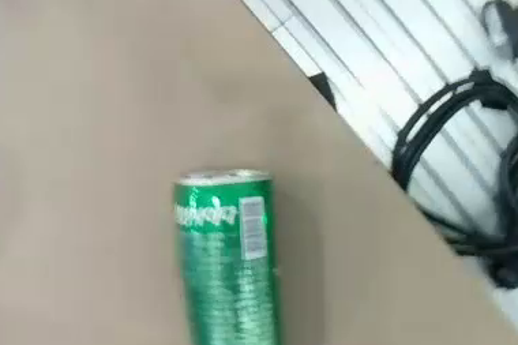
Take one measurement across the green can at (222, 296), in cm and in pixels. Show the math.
Actual size ~ 4.4 cm
Edge pixels: (187, 299), (277, 293)
Size in pixels = sqrt((277 - 187)**2 + (299 - 293)**2) = 90 px
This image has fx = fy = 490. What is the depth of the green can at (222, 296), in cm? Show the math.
Distance from the camera = focal length * actual size / size in pixels = 490 * 4.4 / 90 = 24.0 cm
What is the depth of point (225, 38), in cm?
24.5
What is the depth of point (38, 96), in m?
0.24
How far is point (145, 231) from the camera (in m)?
0.26
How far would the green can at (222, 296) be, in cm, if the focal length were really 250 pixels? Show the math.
Distance from the camera = focal length * actual size / size in pixels = 250 * 4.4 / 90 = 12.2 cm
